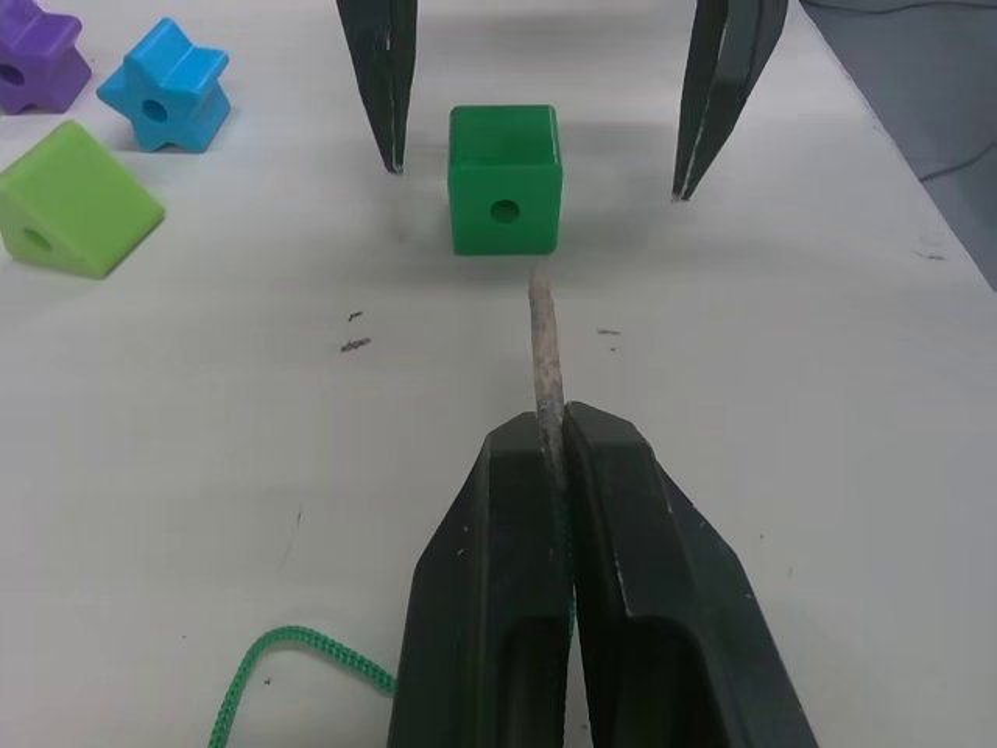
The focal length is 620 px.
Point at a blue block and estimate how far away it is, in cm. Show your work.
Pixel: (164, 102)
Edge pixels: (135, 139), (211, 48)
Apparent size = sqrt((211 - 135)^2 + (139 - 48)^2) = 119 px
Physical size ≈ 3.9 cm
Distance = focal length * physical size / apparent size = 620 * 3.9 / 119 = 20.3 cm
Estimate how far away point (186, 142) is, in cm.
20.0
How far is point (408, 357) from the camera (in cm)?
14.9
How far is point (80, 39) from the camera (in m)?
0.258
